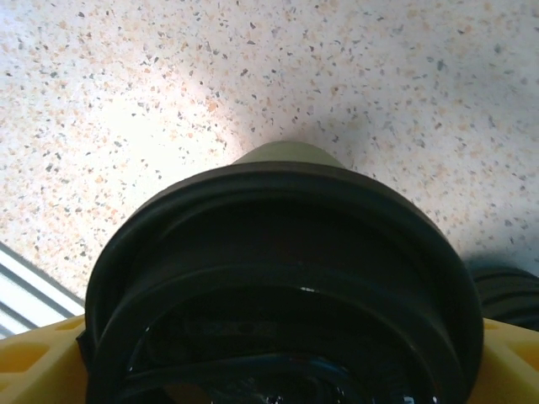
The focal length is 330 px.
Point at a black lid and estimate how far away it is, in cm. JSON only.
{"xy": [286, 279], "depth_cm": 5.5}
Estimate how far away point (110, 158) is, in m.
0.190
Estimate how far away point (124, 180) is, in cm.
19.4
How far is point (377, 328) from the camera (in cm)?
6.1
